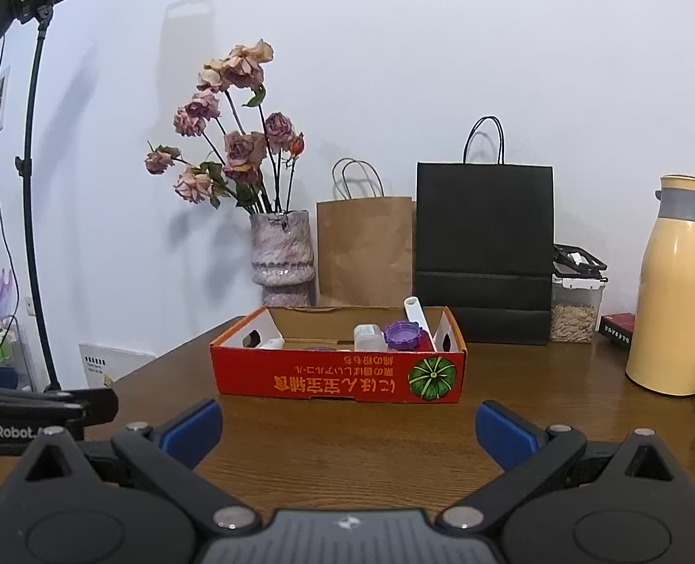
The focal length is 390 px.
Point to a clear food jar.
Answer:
[575,307]

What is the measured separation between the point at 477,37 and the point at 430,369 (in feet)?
2.297

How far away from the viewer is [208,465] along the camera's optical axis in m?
0.340

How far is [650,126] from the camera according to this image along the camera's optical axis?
0.609 m

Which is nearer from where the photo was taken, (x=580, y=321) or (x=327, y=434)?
(x=327, y=434)

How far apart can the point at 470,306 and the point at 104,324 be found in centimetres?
113.9

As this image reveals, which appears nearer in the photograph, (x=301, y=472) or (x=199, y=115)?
(x=301, y=472)

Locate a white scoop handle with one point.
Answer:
(415, 313)

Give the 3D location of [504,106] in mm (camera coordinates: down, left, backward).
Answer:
(-370, -322, -703)

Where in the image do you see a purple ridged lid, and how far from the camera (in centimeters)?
[402, 335], 52.7 centimeters

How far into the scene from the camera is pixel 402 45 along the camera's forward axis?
2.408ft

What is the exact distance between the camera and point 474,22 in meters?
0.678

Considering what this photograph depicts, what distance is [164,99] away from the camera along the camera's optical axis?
3.003 ft

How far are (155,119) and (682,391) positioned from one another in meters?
1.306

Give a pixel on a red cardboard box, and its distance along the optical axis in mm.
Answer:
(339, 376), 470 mm

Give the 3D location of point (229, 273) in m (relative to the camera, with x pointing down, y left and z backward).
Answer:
(-0.024, 0.296, -0.949)

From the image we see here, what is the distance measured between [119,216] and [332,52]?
767 mm

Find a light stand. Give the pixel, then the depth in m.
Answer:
(28, 195), 0.689 m

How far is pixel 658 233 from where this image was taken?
0.427 m

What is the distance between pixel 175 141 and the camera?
0.926m

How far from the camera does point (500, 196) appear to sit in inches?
25.34

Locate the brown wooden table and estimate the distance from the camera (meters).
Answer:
(350, 436), 0.399 meters

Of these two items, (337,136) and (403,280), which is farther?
(337,136)
